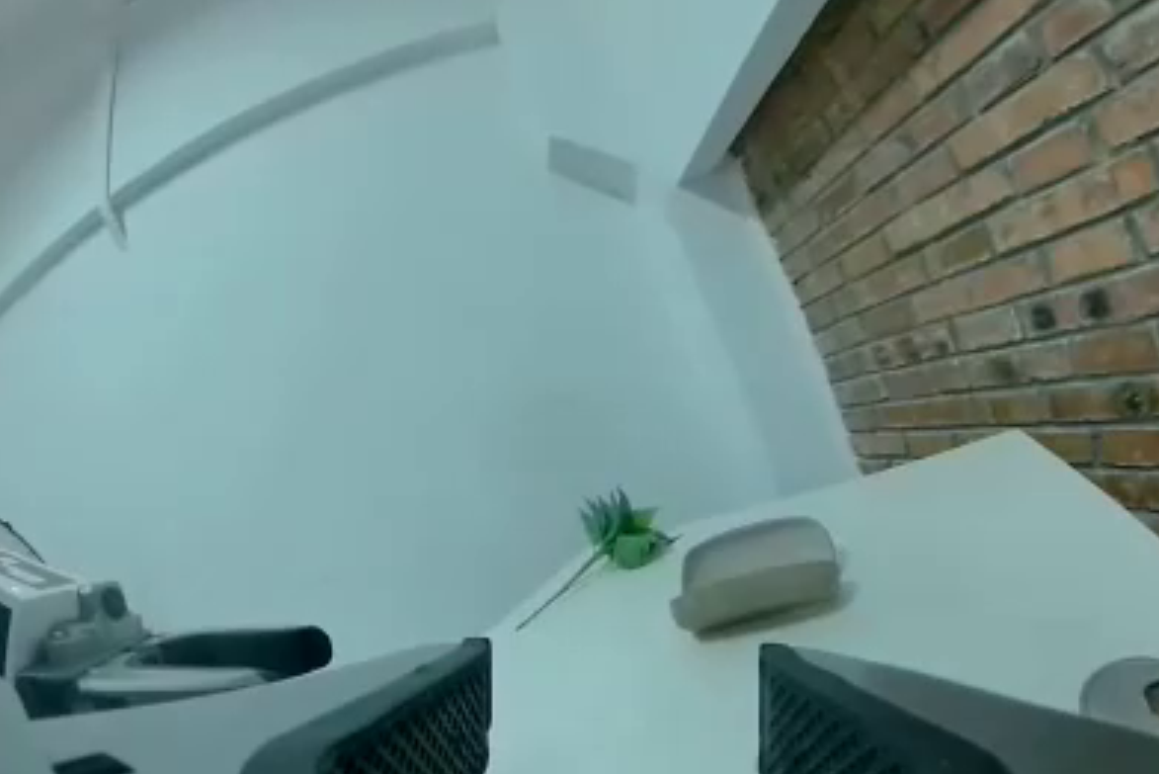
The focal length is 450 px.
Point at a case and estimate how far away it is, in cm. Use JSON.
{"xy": [754, 570], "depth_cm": 38.5}
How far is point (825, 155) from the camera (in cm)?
66.8
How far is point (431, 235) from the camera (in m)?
0.970
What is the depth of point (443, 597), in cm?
92.8
